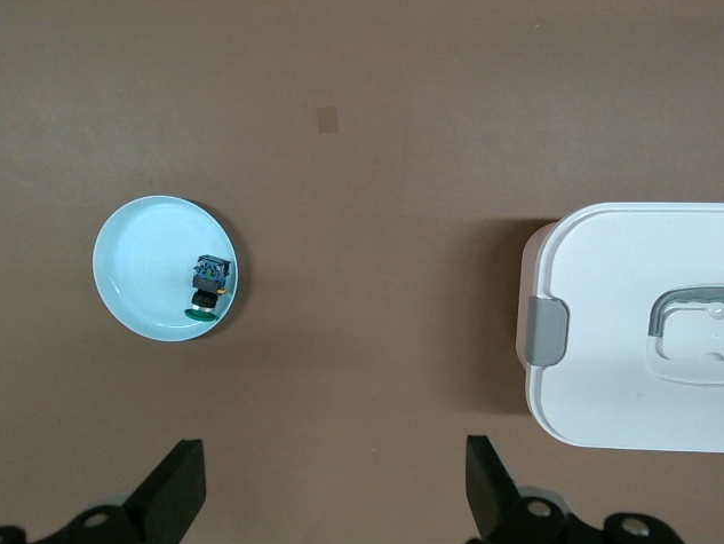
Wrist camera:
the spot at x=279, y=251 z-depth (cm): 56.5
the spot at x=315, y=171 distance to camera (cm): 54.7
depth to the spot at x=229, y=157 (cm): 55.0
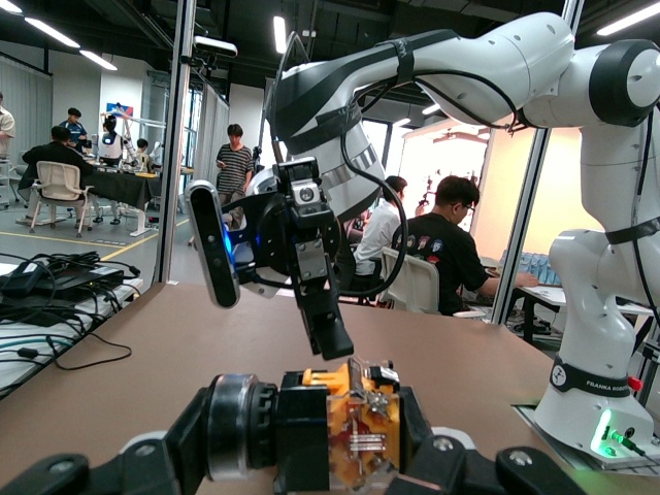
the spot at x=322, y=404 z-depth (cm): 13.0
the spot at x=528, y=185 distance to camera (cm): 135.9
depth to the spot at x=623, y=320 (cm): 72.7
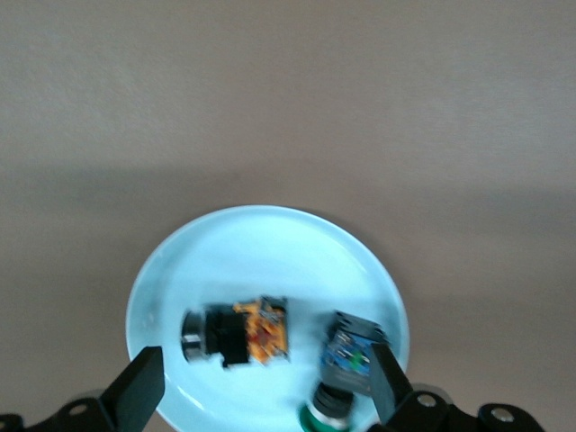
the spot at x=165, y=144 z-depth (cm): 22.7
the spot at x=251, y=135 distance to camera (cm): 22.3
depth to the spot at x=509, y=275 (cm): 23.0
